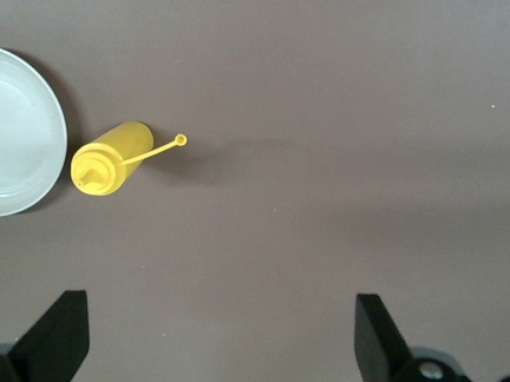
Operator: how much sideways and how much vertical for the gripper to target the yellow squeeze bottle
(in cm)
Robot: 11.6 to the left / 1.2 up
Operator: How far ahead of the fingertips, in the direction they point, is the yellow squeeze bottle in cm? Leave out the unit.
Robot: 23.1
